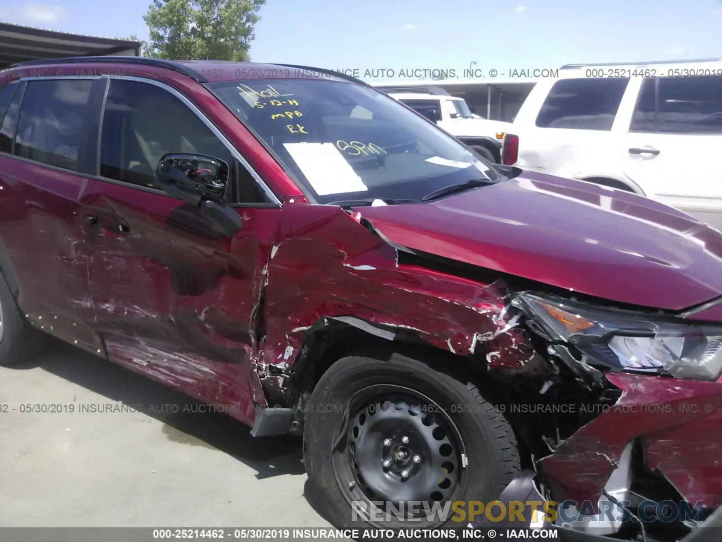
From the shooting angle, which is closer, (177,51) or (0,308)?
(0,308)

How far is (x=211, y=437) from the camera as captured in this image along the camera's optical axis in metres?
3.61

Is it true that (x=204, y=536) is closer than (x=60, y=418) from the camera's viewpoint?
Yes

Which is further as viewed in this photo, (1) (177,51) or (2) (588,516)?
(1) (177,51)

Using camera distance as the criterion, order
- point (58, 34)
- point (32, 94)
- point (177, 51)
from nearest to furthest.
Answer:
point (32, 94) → point (58, 34) → point (177, 51)

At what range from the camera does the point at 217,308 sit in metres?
2.87

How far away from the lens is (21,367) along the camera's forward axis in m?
4.51

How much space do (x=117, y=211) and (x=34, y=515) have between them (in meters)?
1.42

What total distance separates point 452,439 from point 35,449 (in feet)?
7.76

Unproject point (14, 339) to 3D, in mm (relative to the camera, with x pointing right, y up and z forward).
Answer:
(-2188, -431, 4234)

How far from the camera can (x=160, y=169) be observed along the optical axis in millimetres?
2781

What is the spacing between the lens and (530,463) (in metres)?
2.22

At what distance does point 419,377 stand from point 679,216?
1.63 metres

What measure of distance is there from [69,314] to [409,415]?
2155mm

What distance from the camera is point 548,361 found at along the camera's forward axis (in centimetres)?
206

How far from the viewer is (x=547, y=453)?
85.9 inches

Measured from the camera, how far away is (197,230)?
2.88 metres

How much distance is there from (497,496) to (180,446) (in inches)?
75.6

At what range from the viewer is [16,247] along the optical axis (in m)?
3.89

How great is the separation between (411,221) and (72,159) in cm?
211

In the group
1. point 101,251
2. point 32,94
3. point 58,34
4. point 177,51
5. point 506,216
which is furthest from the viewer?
point 177,51

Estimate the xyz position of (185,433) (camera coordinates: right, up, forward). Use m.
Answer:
(-0.95, -0.89, 3.65)

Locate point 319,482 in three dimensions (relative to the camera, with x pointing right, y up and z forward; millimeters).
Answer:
(-165, -837, 2656)
